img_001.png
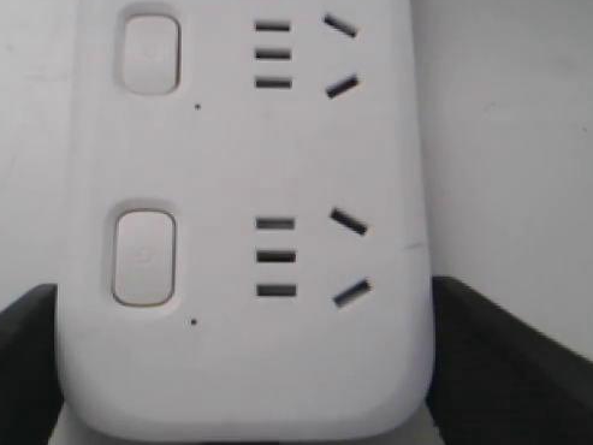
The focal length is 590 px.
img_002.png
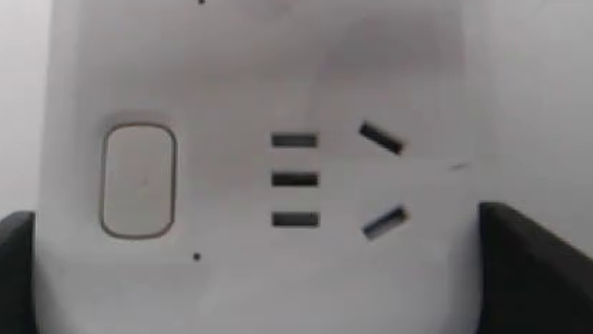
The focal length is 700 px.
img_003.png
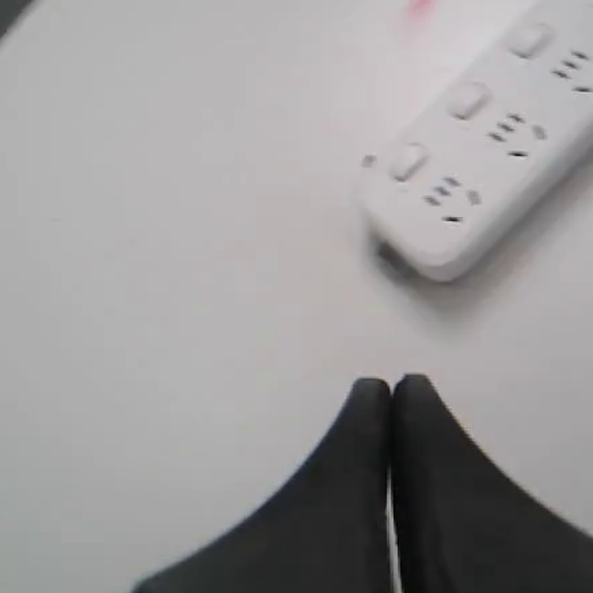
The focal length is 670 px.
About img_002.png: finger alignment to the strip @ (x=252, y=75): Left 1 millimeter, then up 38 millimeters.
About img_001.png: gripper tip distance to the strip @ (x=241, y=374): 19 millimeters.
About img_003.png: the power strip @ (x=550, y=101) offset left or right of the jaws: Right 74 millimeters.
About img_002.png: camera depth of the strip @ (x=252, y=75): 106 millimeters.
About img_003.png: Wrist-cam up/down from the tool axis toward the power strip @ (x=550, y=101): Up.
